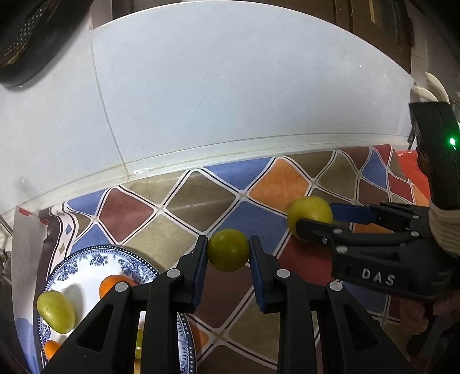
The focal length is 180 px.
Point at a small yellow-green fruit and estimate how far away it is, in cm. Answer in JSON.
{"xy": [228, 254], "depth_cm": 10.7}
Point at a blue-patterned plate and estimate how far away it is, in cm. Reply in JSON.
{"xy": [86, 265], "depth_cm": 15.0}
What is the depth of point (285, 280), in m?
0.073
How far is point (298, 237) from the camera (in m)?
0.168
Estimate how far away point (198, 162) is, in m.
0.217
